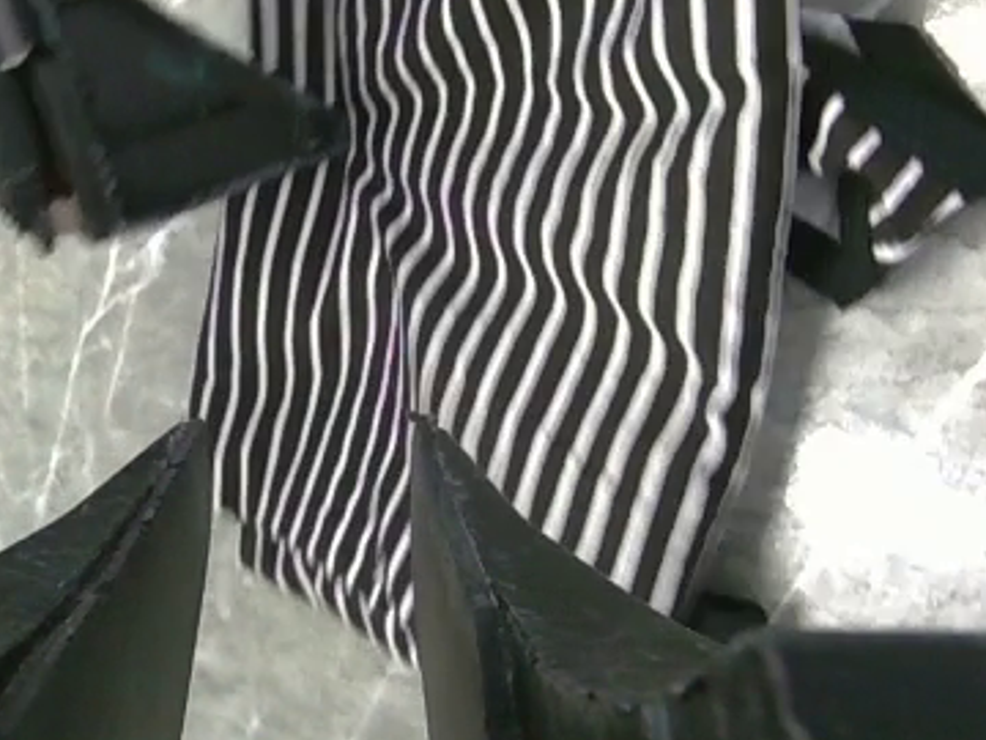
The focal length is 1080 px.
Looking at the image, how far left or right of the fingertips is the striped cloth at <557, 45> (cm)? Right: 5.3 centimeters
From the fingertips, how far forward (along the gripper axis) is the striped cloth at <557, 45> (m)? 0.124 meters
